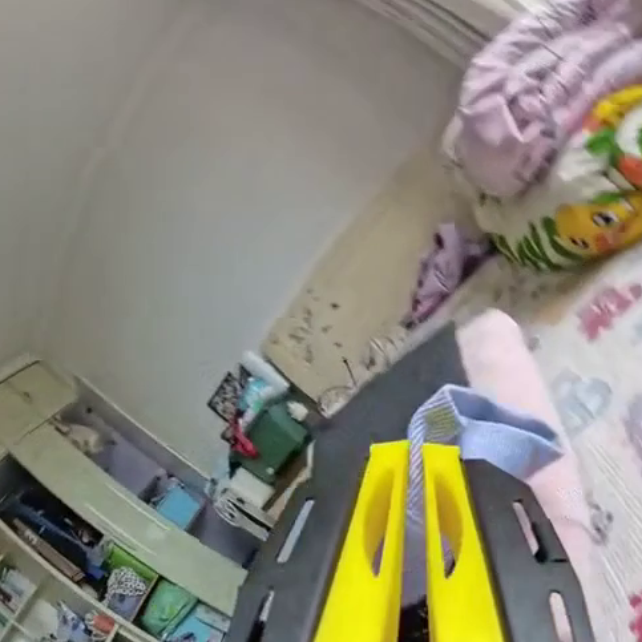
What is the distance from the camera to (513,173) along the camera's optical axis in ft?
2.21

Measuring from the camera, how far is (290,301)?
7.139 feet

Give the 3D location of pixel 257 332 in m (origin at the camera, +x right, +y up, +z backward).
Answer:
(-0.374, -0.060, -2.273)

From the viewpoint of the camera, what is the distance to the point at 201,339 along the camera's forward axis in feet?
7.84

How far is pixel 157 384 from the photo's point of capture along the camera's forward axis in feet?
8.32

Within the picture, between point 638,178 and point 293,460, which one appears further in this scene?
point 293,460

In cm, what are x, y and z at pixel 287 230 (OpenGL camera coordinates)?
(-18.9, 49.3, -212.4)

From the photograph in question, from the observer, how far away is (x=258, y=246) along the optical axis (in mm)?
2187

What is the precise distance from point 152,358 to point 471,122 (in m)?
2.40

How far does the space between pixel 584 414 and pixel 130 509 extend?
8.947ft

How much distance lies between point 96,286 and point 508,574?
117.17 inches

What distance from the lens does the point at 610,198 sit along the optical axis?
0.52 meters

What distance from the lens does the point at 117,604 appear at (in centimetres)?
168.0

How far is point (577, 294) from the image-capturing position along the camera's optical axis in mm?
588

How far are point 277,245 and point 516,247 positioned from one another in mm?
1426

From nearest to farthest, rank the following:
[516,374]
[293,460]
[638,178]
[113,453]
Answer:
[516,374]
[638,178]
[293,460]
[113,453]

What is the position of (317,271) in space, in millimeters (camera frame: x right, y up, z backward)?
(-26, 265, -2100)

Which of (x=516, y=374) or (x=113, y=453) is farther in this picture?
(x=113, y=453)

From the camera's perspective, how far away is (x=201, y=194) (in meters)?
2.22

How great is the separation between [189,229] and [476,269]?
5.352ft

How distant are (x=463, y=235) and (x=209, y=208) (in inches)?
55.77

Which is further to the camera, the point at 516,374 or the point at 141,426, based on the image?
the point at 141,426

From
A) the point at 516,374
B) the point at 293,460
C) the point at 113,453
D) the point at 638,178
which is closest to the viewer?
the point at 516,374
